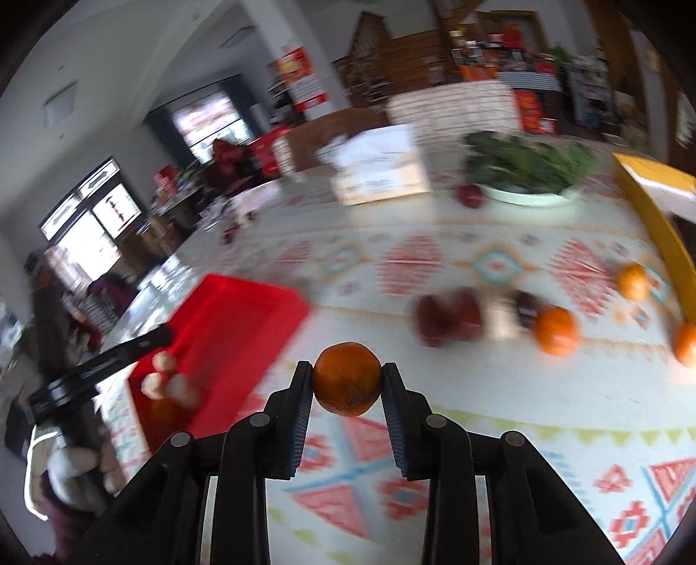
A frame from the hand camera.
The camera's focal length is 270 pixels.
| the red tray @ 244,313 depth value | 34 cm |
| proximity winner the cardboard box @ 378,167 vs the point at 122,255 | the cardboard box @ 378,167 |
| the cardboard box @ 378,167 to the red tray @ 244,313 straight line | 29 cm |
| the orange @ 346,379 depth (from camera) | 11 cm |
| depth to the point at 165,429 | 24 cm |
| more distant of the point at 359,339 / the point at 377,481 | the point at 359,339 |
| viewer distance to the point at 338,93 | 214 cm |
